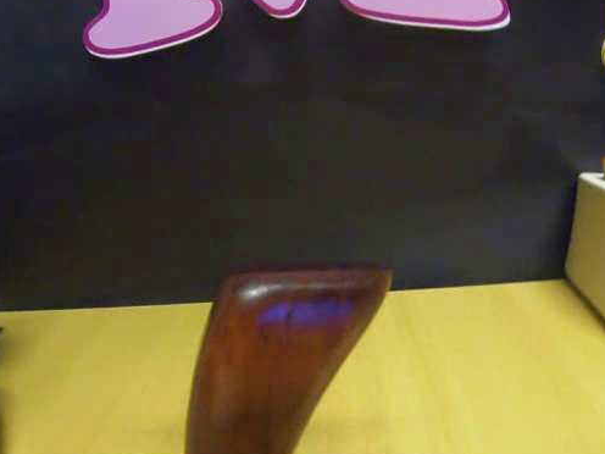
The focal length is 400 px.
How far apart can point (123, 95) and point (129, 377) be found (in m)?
0.32

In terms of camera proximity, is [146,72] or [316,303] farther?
[146,72]

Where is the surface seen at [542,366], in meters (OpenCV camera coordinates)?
(0.241, 0.135, 0.310)

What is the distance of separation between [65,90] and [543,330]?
54.8 centimetres

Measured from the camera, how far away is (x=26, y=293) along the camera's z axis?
0.46 metres

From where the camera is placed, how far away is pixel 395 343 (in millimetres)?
377

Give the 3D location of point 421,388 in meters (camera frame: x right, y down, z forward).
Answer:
(0.110, 0.153, 0.308)

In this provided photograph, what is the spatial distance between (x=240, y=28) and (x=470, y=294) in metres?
0.41

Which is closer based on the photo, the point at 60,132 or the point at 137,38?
the point at 137,38

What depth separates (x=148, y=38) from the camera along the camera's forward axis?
272mm

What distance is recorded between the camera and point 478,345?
1.170ft

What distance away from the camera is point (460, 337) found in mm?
375

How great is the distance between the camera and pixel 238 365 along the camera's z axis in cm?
6.8

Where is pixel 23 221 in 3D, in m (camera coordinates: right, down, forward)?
(-0.316, -0.022, 0.372)

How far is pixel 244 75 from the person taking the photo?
1.017 feet

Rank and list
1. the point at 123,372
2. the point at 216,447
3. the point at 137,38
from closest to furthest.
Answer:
the point at 216,447
the point at 137,38
the point at 123,372

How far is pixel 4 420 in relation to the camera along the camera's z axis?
0.889ft

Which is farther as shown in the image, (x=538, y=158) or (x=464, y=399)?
(x=538, y=158)

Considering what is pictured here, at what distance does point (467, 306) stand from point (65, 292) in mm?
524

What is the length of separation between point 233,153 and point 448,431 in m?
0.33

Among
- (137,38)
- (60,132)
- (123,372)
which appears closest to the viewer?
(137,38)

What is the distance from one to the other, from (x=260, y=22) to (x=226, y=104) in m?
0.09

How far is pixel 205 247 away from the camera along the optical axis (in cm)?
42.5
